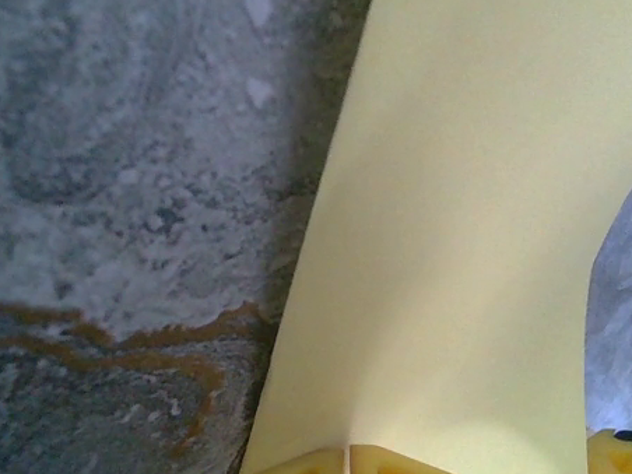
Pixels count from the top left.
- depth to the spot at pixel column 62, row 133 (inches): 1.5
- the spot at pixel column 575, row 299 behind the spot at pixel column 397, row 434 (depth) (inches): 1.0
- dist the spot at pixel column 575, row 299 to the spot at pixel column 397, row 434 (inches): 2.1
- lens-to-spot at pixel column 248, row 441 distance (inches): 2.8
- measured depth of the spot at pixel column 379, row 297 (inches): 2.9
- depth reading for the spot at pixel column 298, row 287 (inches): 2.5
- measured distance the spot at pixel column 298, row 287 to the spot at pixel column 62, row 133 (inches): 1.2
